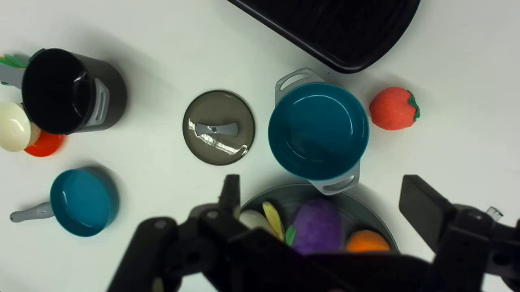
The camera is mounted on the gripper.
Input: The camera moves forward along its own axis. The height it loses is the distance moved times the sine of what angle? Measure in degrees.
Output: ~75 deg
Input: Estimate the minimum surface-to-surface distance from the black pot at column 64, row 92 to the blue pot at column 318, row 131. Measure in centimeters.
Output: ~22.1 centimetres
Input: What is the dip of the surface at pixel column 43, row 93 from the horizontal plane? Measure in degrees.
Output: ~83 deg
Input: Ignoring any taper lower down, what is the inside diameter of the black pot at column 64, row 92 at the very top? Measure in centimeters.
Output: ~11.3 centimetres
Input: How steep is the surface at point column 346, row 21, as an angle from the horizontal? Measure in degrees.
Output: ~1 deg
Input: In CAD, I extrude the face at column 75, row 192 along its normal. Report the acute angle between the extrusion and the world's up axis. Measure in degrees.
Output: ~5 deg
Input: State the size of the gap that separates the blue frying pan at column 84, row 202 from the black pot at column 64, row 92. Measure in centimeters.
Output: ~6.8 centimetres
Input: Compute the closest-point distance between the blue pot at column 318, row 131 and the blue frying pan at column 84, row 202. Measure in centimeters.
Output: ~28.0 centimetres
